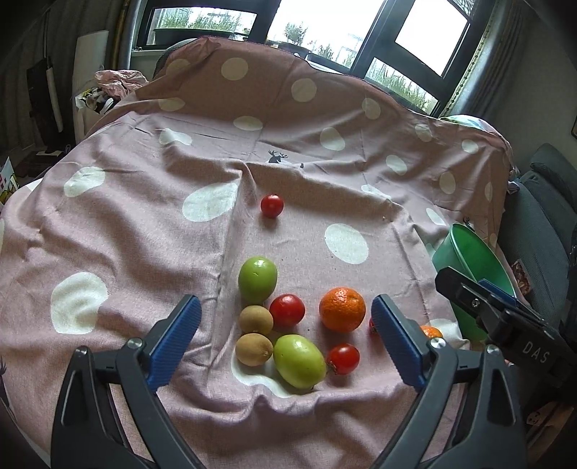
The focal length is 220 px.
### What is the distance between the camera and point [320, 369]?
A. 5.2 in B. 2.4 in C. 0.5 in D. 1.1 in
A. 5.2 in

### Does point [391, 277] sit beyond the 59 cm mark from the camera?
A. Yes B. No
B. No

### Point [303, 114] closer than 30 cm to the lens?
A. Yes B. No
B. No

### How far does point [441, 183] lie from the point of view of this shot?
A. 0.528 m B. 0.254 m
A. 0.528 m

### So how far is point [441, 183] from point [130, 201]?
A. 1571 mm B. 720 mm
B. 720 mm

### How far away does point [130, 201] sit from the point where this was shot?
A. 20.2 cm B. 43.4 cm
A. 20.2 cm

